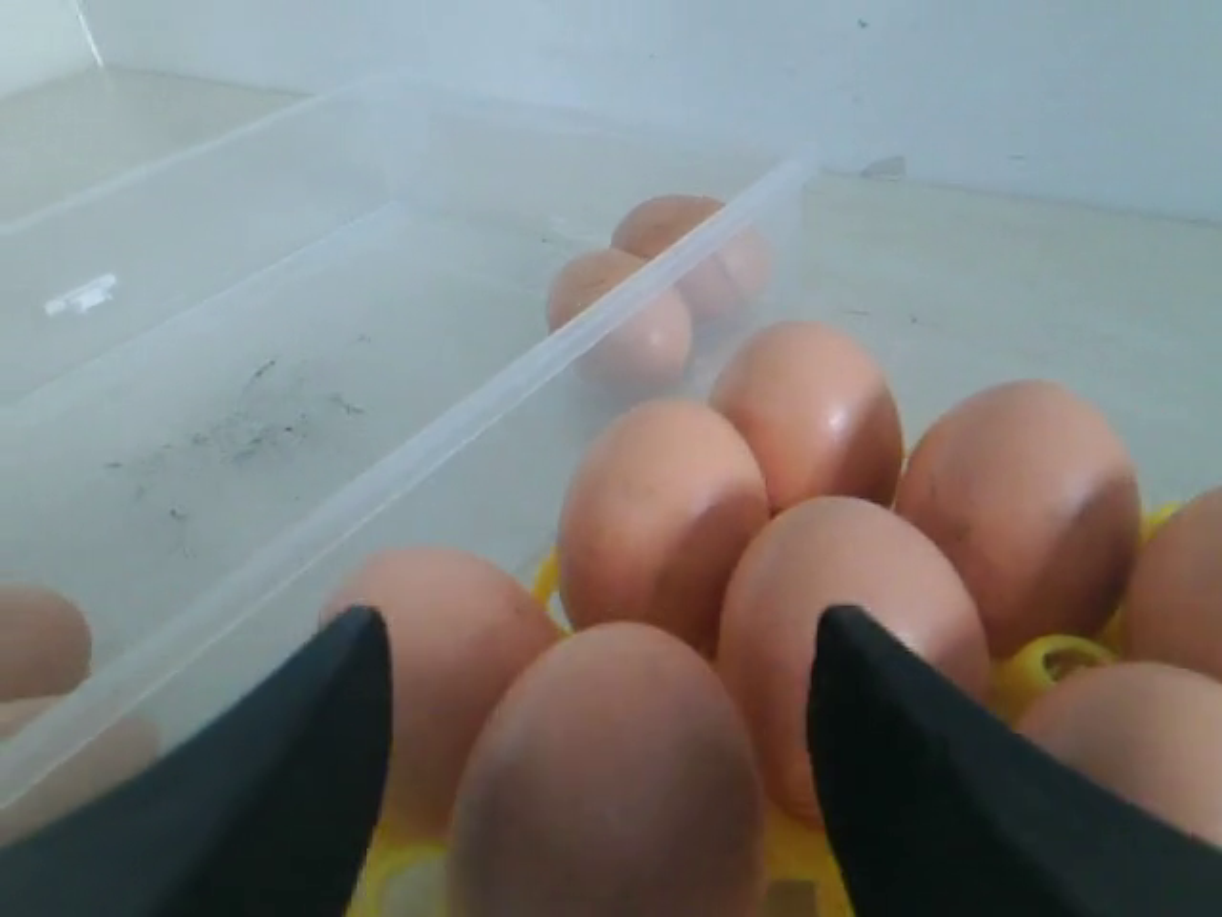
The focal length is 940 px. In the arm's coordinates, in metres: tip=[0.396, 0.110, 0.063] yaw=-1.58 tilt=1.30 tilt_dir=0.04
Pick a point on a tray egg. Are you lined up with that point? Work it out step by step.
Tray egg: at (606, 767)
Spot straight below the gripper: (604, 670)
Error right in the picture ≈ 0.000 m
Error up in the picture ≈ -0.013 m
Picture right, in the arm's axes = (cos(yaw), sin(yaw)) = (cos(-1.58), sin(-1.58)) = (-0.009, -1.000)
Picture up, in the arm's axes = (-sin(yaw), cos(yaw)) = (1.000, -0.009)
Move = error right · picture right + error up · picture up = 0.000 · (-0.009, -1.000) + (-0.013) · (1.000, -0.009) = (-0.013, 0.000) m
New position = tip + move = (0.396, 0.110) + (-0.013, 0.000) = (0.383, 0.110) m
Length of the move = √((-0.013)² + 0.000²) = 0.013 m
Lined up (within 0.02 m)? 0.013 < 0.02, so yes
